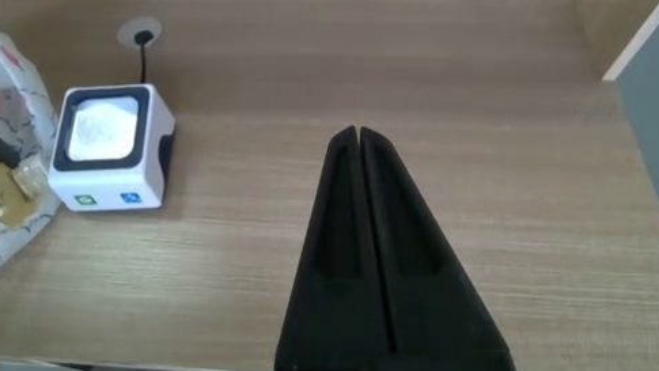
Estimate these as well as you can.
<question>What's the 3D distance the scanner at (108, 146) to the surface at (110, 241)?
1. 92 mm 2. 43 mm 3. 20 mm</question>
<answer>1</answer>
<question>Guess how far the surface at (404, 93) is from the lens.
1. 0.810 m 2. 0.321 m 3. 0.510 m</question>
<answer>3</answer>
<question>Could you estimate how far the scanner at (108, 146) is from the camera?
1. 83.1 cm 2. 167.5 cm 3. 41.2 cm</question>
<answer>3</answer>
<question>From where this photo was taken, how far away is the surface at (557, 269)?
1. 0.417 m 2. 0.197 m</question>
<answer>1</answer>
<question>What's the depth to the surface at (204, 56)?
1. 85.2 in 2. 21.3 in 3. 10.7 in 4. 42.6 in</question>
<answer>2</answer>
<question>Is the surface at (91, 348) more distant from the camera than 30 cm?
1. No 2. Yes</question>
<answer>2</answer>
